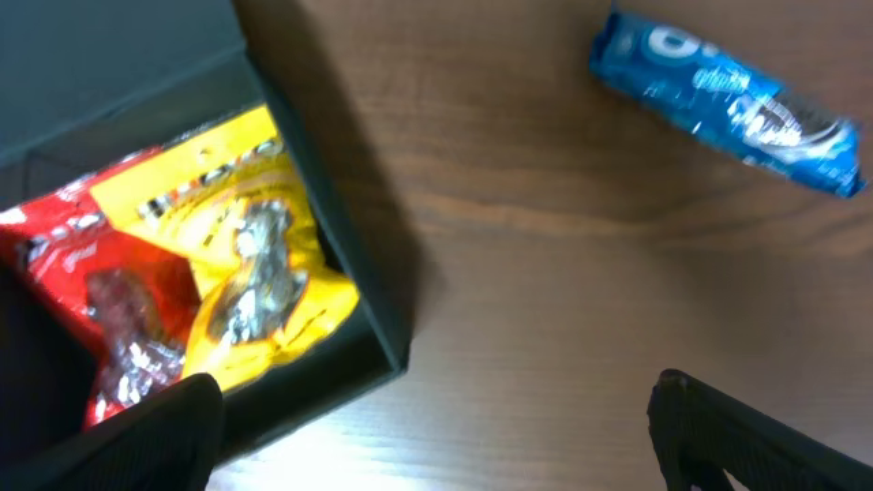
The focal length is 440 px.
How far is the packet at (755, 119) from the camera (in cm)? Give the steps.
True size ≈ 17.8 cm
Endpoints: (600, 33), (860, 177)
Size in the image = √((860 - 600)² + (177 - 33)²) = 297 px
Depth = focal length · true size / size in the image = 440 · 17.8 / 297 = 26.4 cm
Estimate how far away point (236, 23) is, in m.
0.258
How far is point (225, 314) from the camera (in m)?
0.236
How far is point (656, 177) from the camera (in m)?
0.304
